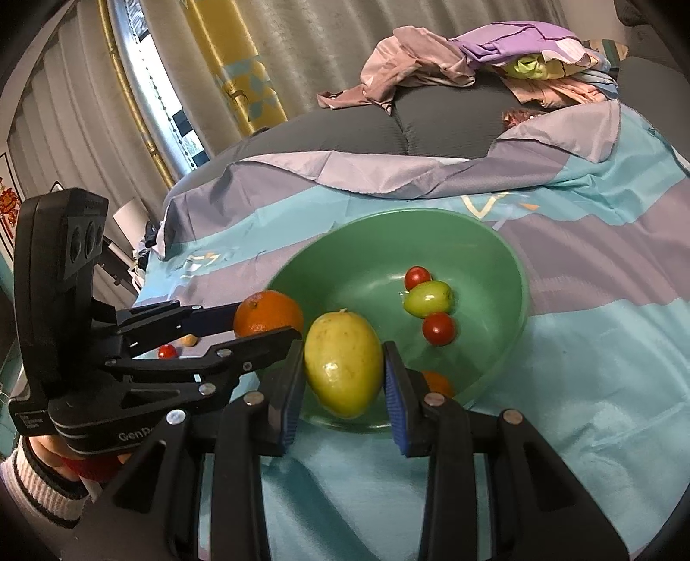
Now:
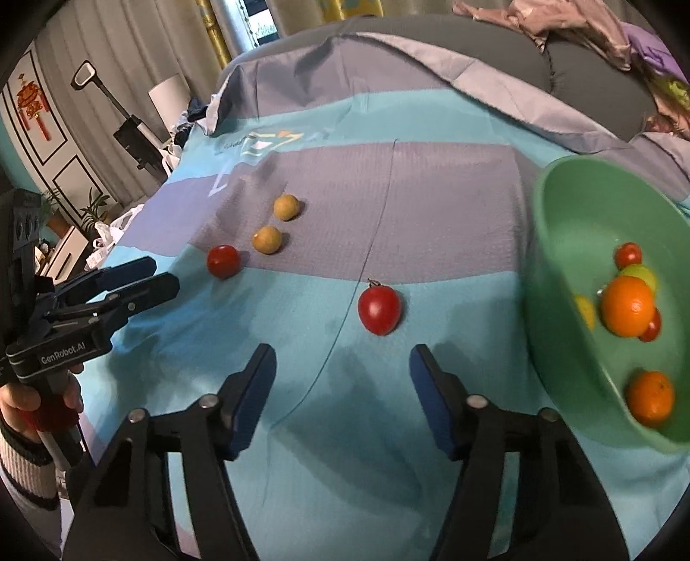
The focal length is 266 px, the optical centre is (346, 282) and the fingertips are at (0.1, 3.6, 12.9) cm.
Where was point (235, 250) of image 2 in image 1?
[173, 346]
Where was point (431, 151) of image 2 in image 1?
[278, 256]
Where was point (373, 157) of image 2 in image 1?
[245, 271]
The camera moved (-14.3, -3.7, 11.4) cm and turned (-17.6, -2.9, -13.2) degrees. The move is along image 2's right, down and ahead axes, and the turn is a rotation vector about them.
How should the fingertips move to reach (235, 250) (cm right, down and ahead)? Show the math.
Match in image 1: (173, 346)
Lens distortion: too large to triangulate
Estimated depth ~ 23.1 cm
Right of the camera ~ -10.4 cm
Down from the camera ~ -3.0 cm
Offset = (right, down, depth) - fingertips = (-10.4, -3.0, 23.1) - (0.1, 3.6, 12.9) = (-10.5, -6.6, 10.2) cm
If I closed now, would that point be between the fingertips? no
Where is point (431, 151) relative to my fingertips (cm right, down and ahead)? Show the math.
Match in image 1: (278, 256)
Lens distortion: too large to triangulate
Estimated depth ~ 23.4 cm
Right of the camera ~ 8.6 cm
Down from the camera ~ -13.2 cm
Offset = (right, down, depth) - fingertips = (8.6, -13.2, 23.4) - (0.1, 3.6, 12.9) = (8.5, -16.8, 10.5) cm
If I closed now, would that point be between the fingertips? no
